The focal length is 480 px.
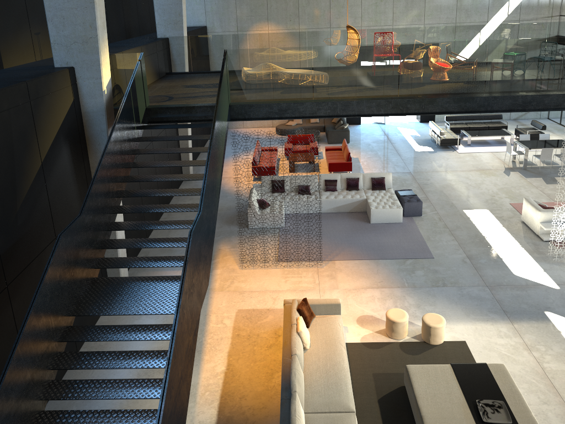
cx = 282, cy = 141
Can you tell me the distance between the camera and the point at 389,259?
11.2m

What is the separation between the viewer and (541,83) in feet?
37.6

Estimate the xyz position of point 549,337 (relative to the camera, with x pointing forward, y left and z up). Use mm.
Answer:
(8517, -4703, -3443)

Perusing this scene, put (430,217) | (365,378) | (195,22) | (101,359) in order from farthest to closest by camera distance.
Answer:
1. (195,22)
2. (430,217)
3. (365,378)
4. (101,359)

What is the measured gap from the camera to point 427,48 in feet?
73.5

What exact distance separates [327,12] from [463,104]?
42.3ft

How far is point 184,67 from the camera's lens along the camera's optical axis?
28.8 metres

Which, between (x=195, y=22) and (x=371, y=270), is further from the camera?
(x=195, y=22)

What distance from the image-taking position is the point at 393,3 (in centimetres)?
2152

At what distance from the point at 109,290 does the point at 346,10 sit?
17.5 m

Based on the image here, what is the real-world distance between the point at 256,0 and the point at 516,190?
43.6ft

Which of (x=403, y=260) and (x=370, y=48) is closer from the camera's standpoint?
(x=403, y=260)

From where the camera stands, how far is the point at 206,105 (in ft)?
32.9

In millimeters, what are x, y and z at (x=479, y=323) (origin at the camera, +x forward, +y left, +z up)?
(8945, -3644, -3361)

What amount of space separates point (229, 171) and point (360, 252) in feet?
23.6

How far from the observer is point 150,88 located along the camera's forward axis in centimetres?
1250

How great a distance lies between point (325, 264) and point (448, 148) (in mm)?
9990

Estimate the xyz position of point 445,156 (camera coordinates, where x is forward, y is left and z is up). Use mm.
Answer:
(18146, -6111, -573)

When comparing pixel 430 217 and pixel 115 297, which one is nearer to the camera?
pixel 115 297

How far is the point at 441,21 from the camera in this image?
854 inches

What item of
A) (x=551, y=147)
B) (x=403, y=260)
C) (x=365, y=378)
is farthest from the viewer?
(x=551, y=147)

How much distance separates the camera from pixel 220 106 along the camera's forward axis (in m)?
8.91

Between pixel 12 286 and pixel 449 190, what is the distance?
1220 centimetres
